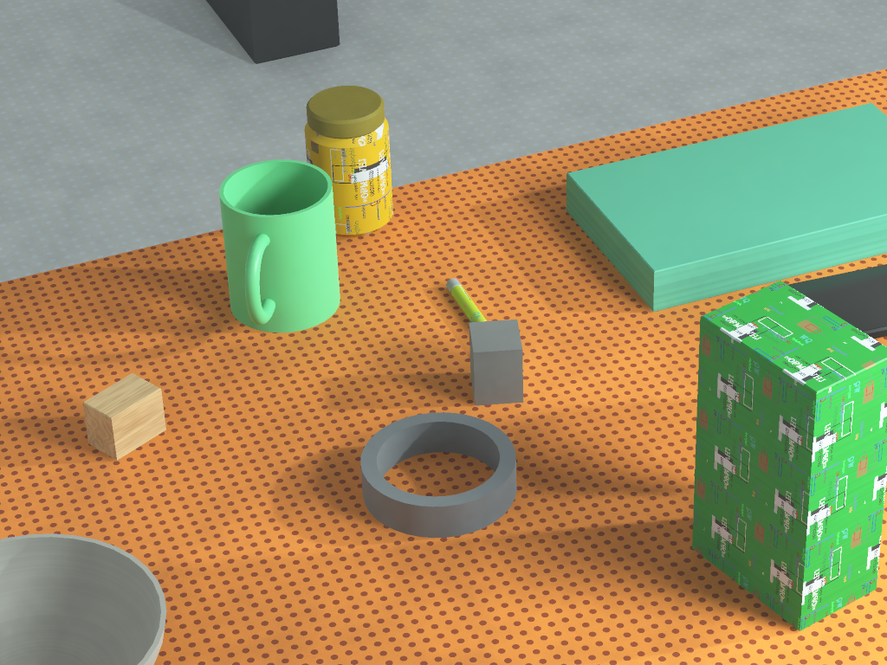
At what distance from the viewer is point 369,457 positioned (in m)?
1.446

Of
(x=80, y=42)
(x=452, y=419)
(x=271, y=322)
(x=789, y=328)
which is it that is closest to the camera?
(x=789, y=328)

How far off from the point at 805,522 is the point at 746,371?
0.296 feet

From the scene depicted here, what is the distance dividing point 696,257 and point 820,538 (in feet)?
1.131

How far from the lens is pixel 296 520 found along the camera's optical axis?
4.710 ft

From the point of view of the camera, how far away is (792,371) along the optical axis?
1.259m

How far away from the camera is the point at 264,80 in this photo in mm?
3292

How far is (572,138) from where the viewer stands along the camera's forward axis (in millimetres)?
3129

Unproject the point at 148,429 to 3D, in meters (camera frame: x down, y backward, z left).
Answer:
(0.062, -1.503, 0.189)

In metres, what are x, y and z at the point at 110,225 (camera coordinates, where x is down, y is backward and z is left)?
(-0.136, -2.982, 0.424)

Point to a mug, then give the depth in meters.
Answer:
(280, 248), 1.568 meters

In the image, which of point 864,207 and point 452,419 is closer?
point 452,419

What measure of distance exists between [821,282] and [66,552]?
1.882 feet

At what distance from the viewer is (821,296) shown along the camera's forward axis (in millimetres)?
1607

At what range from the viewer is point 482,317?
159.8 cm

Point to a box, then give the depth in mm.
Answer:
[790, 453], 1282 mm

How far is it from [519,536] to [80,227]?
1.665 meters

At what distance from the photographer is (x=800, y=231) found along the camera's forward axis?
1.630 m
